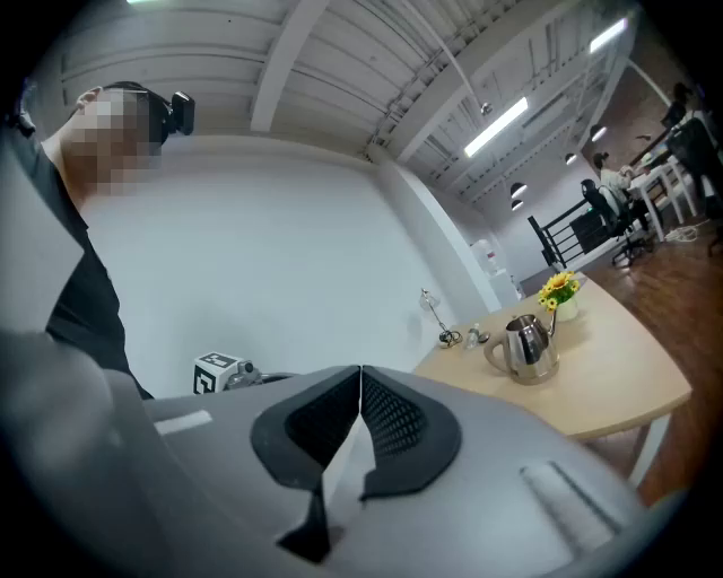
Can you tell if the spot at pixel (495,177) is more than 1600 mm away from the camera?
Yes

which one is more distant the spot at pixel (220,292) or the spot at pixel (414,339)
The spot at pixel (414,339)

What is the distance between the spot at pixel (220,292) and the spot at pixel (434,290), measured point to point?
About 1447 mm

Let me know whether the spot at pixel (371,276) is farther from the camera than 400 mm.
Yes

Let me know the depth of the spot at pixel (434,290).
About 1399 mm

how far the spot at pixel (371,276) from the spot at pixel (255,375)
About 883 mm

